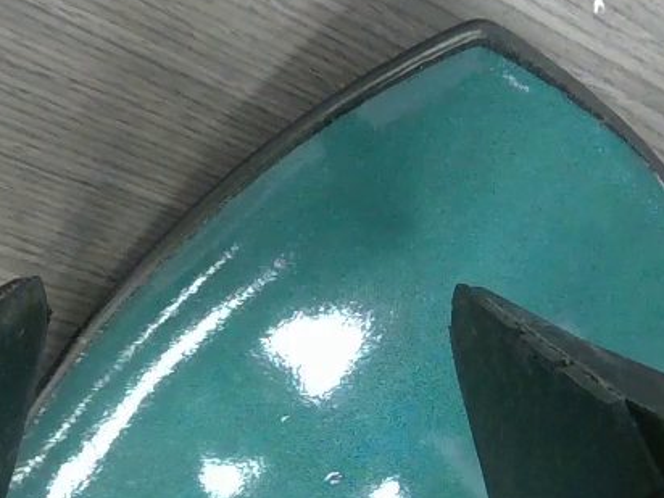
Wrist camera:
depth to the spot at (466, 369):
14.3 centimetres.
z offset the spot at (184, 223) from the spot at (508, 479):
2.2 centimetres.
camera range to the spot at (232, 305):
15.2 centimetres.
the spot at (440, 224) depth estimate:
15.8 centimetres.
viewer distance to the spot at (303, 476):
18.6 centimetres.
the spot at (435, 200) camera distance:
15.4 centimetres.
the spot at (440, 224) ↔ the spot at (508, 479) distance:
5.8 centimetres.
